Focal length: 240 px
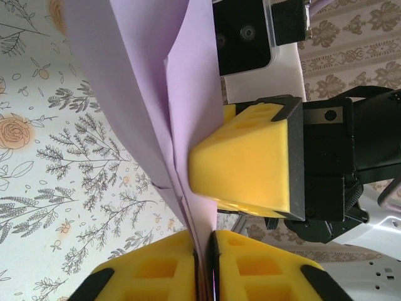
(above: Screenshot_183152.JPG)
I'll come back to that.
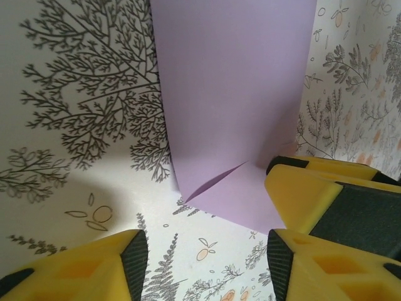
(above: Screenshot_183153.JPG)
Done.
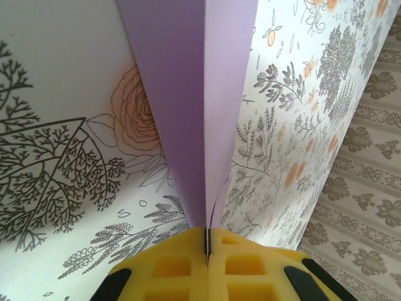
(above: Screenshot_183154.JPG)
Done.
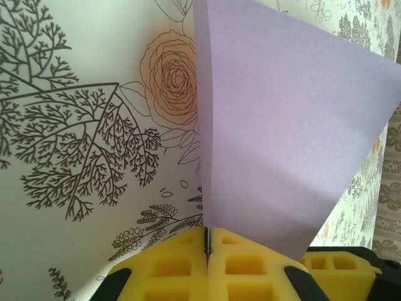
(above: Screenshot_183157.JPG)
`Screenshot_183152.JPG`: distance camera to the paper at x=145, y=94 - 69 millimeters
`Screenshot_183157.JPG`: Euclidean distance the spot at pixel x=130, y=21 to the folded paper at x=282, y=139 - 76 millimeters
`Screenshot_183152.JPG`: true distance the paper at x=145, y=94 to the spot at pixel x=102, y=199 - 240 millimeters
